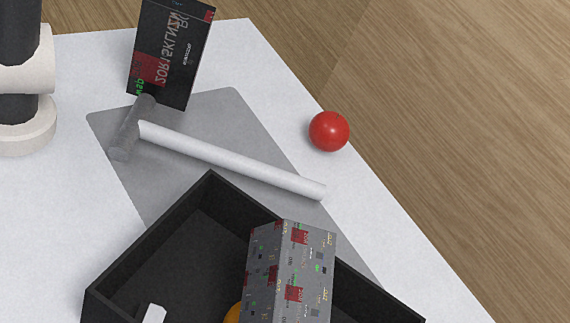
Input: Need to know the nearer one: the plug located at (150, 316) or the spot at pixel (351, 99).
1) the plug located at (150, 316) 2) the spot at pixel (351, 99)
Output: 1
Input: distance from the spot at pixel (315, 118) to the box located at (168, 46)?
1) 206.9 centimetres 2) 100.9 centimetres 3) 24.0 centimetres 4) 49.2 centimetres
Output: 3
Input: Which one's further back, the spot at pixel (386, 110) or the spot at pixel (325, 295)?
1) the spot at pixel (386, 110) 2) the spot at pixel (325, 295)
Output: 1
